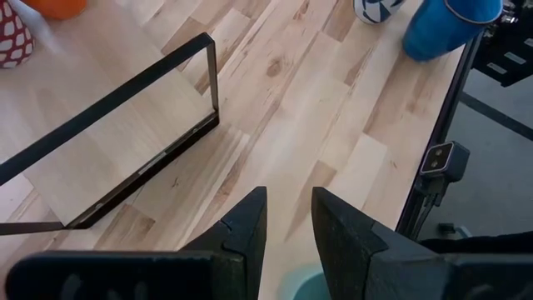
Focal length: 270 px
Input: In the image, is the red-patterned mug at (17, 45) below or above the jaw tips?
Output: above
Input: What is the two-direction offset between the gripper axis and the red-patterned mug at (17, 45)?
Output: left by 11.2 inches and up by 2.6 inches
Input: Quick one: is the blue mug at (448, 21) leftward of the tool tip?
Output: no
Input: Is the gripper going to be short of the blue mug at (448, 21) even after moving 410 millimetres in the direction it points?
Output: no
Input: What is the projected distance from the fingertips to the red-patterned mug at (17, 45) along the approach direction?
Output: 8.6 inches
